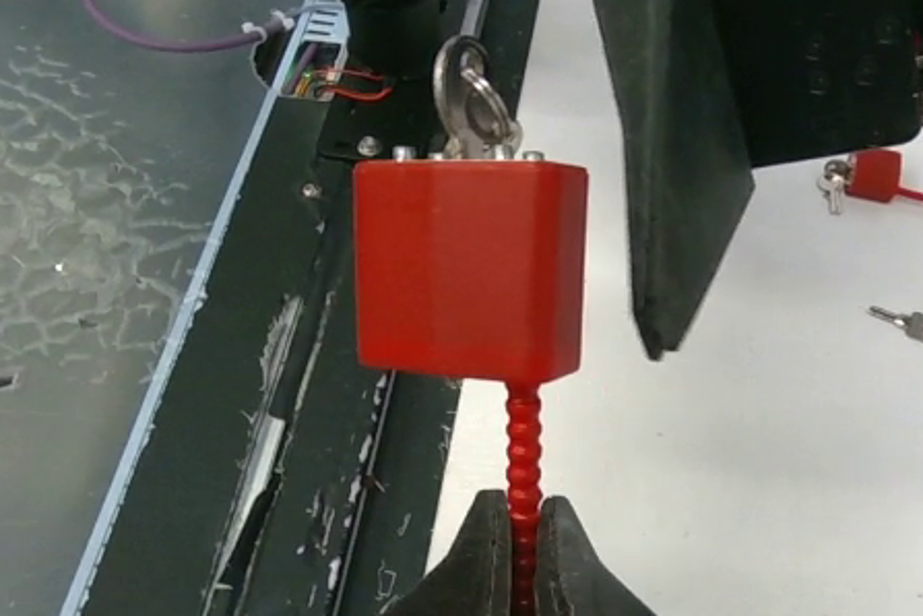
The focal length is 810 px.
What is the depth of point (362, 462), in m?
0.433
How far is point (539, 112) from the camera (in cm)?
55.5
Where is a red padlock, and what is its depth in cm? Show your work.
Location: (467, 242)
Endpoints: (356, 268), (581, 268)
Apparent span = 581 − 356 = 225 px
True span ≈ 3.2 cm
Distance from the camera = focal length × true span / apparent span = 810 × 3.2 / 225 = 11.5 cm
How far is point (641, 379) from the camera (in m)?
0.465
